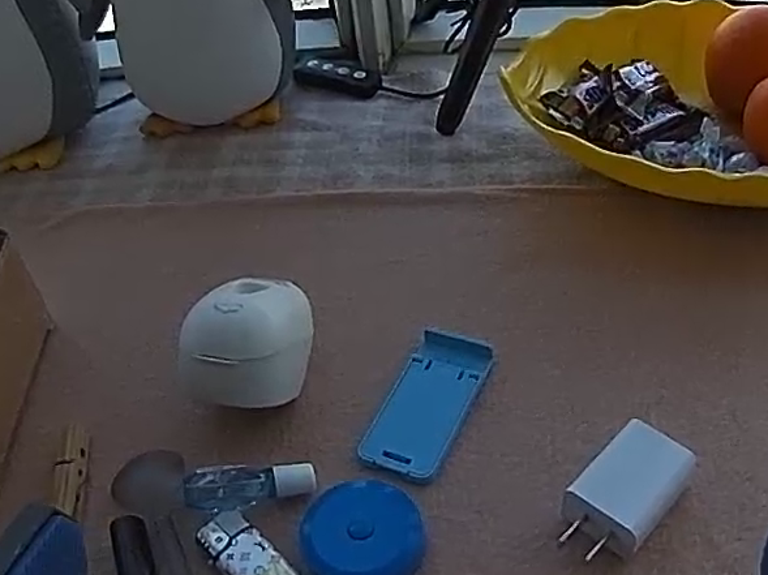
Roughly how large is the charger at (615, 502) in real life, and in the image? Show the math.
True size ~ 5.4 cm
Endpoints: (584, 538), (672, 439)
Apparent size = sqrt((672 - 584)**2 + (538 - 439)**2) = 132 px
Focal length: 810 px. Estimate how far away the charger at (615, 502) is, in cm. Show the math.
Distance = focal length * true size / apparent size = 810 * 5.4 / 132 = 33.1 cm
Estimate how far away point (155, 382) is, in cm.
38.7
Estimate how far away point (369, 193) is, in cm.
48.3
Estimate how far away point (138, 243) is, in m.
0.47
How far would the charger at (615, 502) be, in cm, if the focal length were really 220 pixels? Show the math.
Distance = focal length * true size / apparent size = 220 * 5.4 / 132 = 9.0 cm
